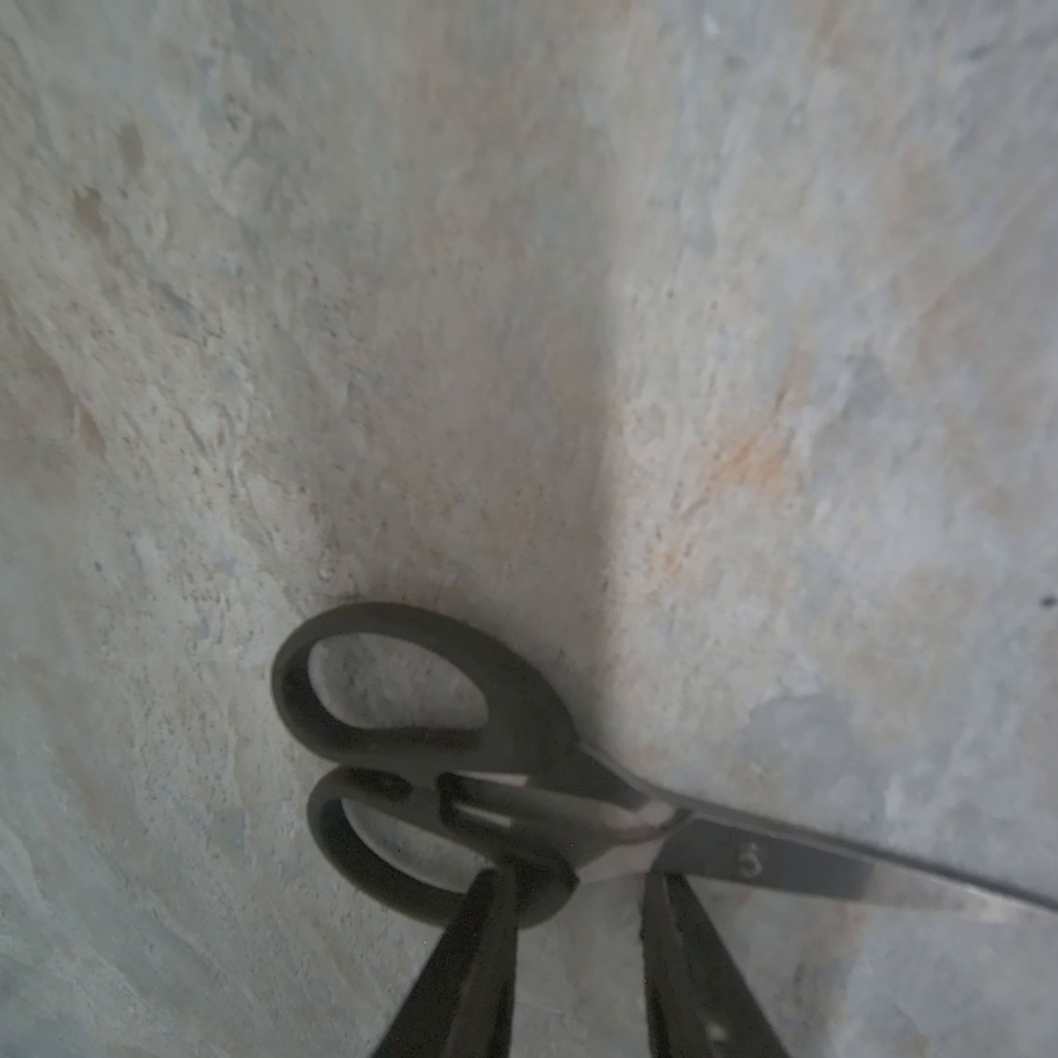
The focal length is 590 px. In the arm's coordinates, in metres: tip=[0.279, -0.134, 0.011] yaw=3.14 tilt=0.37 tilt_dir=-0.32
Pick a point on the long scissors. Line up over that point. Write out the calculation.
Long scissors: pixel (509, 787)
Where the gripper would land: (586, 885)
Gap right in the image ≈ -0.012 m
Gap up in the image ≈ 0.016 m
Image right, in the arm's axes = (cos(yaw), sin(yaw)) = (cos(3.14), sin(3.14)) = (-1.000, 0.002)
Image up, in the arm's axes = (-sin(yaw), cos(yaw)) = (-0.002, -1.000)
Move = gap right * image right + gap up * image up = -0.012 * (-1.000, 0.002) + 0.016 * (-0.002, -1.000) = (0.012, -0.016) m
Goal = tip + move = (0.279, -0.134) + (0.012, -0.016) = (0.291, -0.150) m
Length of the move = sqrt(0.012^2 + (-0.016)^2) = 0.02000 m
Lined up to begin with (within 0.02 m)? 0.02000 >= 0.02, so no
